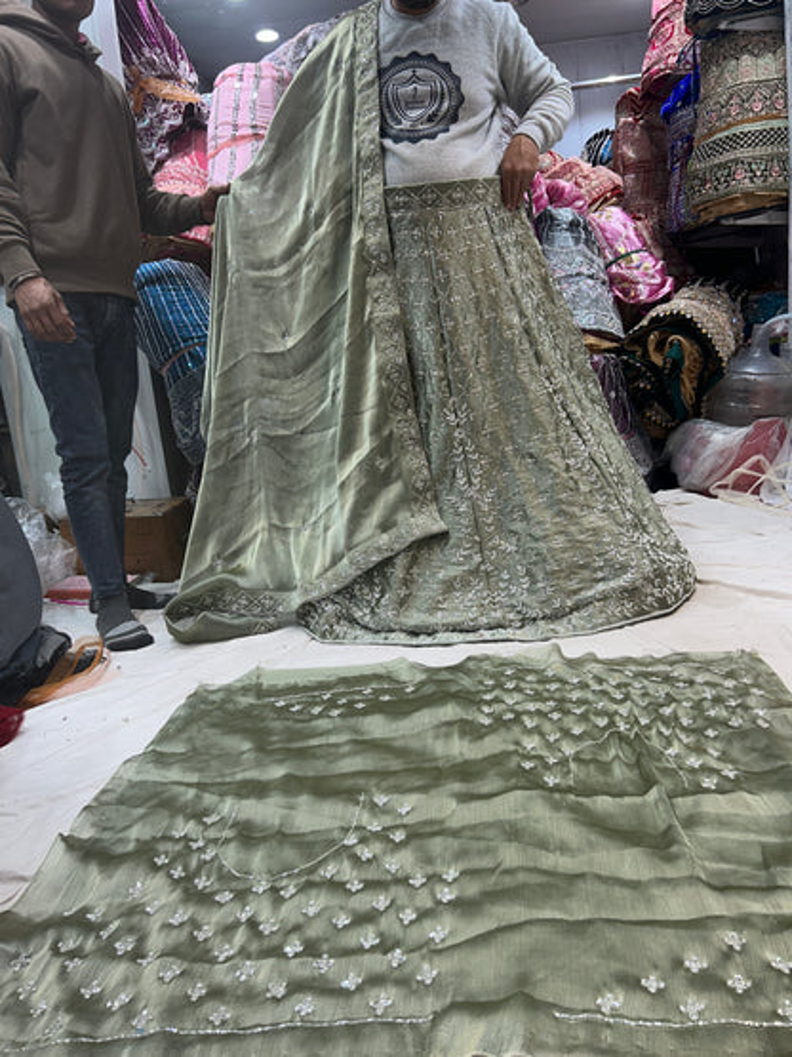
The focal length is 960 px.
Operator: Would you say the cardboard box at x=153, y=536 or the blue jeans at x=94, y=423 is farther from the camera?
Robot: cardboard box
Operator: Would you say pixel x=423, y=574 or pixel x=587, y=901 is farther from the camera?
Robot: pixel x=423, y=574
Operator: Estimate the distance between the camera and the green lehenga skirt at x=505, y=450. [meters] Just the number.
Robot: 2.23
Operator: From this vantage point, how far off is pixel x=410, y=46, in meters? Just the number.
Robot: 2.24
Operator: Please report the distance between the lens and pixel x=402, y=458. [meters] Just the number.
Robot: 2.24
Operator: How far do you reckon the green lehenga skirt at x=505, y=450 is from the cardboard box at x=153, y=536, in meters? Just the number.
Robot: 1.20
